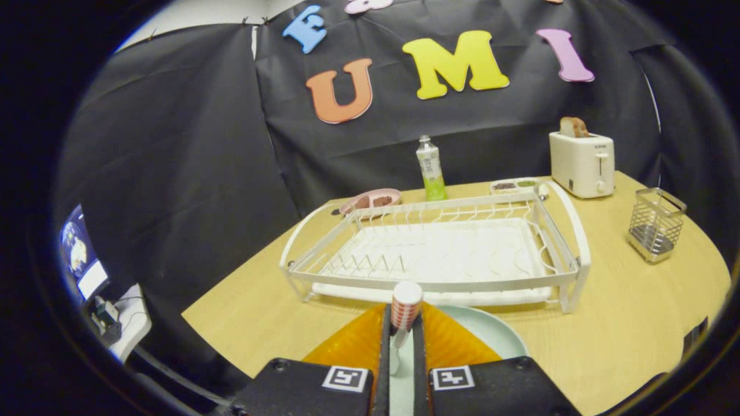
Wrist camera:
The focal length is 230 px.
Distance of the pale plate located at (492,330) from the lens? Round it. 7 in
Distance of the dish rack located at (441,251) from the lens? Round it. 15 in
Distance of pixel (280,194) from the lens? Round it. 40 in
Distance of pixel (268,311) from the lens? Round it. 13 in
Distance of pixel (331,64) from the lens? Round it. 32 in
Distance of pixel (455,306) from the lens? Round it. 8 in
